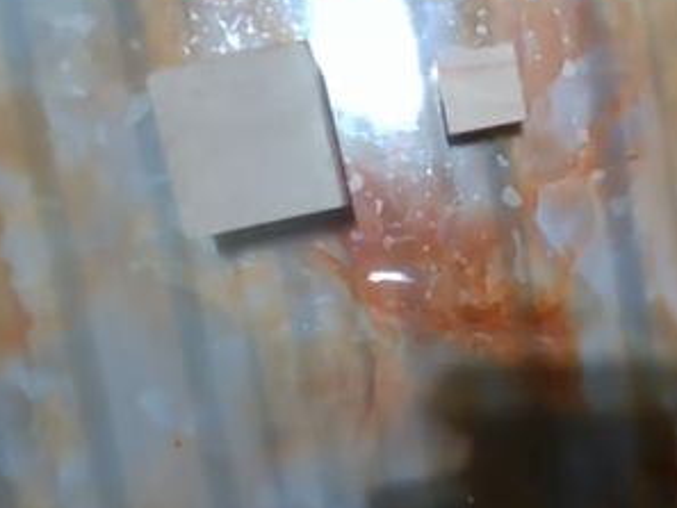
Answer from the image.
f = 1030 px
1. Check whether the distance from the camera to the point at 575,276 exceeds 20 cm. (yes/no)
yes
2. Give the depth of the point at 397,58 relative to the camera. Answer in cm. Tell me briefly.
Somewhere near 41.7 cm.
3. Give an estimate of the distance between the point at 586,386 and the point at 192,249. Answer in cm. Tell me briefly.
About 17.2 cm, straight-line.
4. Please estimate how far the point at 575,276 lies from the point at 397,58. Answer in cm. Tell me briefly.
About 11.4 cm apart.
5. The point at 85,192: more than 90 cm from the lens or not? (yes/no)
no
